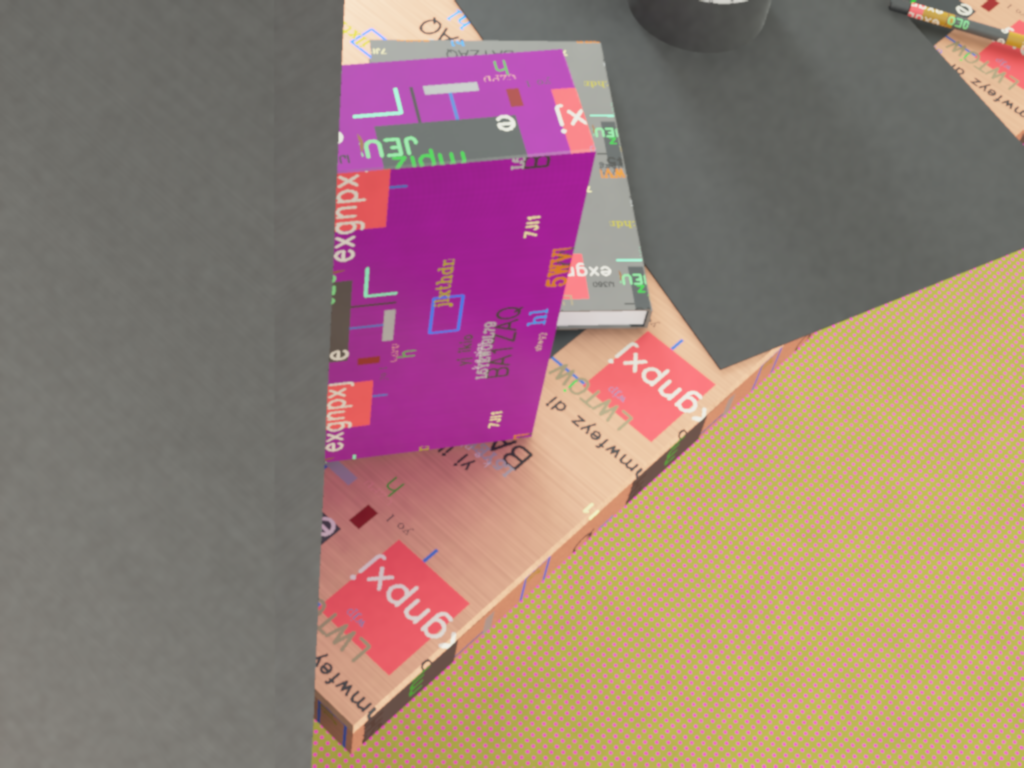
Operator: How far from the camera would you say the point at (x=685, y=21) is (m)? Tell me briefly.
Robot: The depth of the point at (x=685, y=21) is 0.998 m.
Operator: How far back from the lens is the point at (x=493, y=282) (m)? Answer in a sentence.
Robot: The distance from the camera to the point at (x=493, y=282) comes out to 0.727 m.
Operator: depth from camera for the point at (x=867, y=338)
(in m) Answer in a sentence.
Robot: The point at (x=867, y=338) has a depth from the camera of 2.089 m.
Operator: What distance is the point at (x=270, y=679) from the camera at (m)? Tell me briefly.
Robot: The point at (x=270, y=679) is at a depth of 0.590 m.
